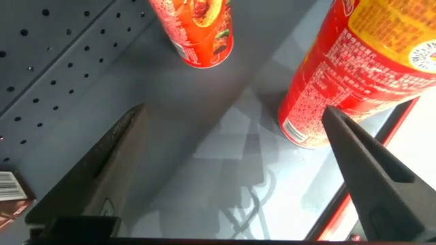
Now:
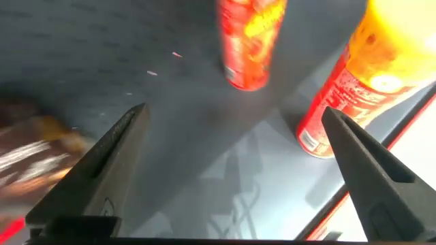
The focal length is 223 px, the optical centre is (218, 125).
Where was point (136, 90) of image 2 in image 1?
[52, 92]
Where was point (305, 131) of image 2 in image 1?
[288, 121]
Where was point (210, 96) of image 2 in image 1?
[159, 83]
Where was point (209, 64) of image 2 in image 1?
[154, 39]
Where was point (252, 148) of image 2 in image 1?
[222, 147]
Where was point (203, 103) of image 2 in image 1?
[152, 94]
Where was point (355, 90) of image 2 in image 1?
[369, 71]
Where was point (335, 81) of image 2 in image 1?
[327, 54]
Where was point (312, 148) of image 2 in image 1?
[300, 141]
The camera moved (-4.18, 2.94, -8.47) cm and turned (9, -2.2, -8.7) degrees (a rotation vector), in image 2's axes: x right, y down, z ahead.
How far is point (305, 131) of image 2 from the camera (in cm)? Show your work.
Same point in image 1: (288, 121)
Lens distortion: small
Corrected for the turn = (288, 121) rotated by (-9, 2.2, 8.7) degrees = (296, 168)
Shift in y = 168 - 131 = 37 px
Pixels from centre = 168 - 125 = 43 px
Depth = (focal length × move down - pixels from centre × move ahead) / shift = (223 × 2.94 - 43 × (-8.47)) / 37 = (655.62 - (-364.21)) / 37 = 1019.83 / 37 = 27.6 cm
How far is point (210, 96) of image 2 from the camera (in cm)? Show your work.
Same point in image 1: (159, 83)
Lens distortion: small
Corrected for the turn = (159, 83) rotated by (-9, 2.2, 8.7) degrees = (173, 111)
Shift in x = 173 - 210 = -37 px
Pixels from centre = 173 - 218 = -45 px
Depth = (focal length × move right - pixels from centre × move ahead) / shift = (223 × (-4.18) - (-45) × (-8.47)) / (-37) = (-932.14 - 381.15) / (-37) = -1313.29 / (-37) = 35.5 cm
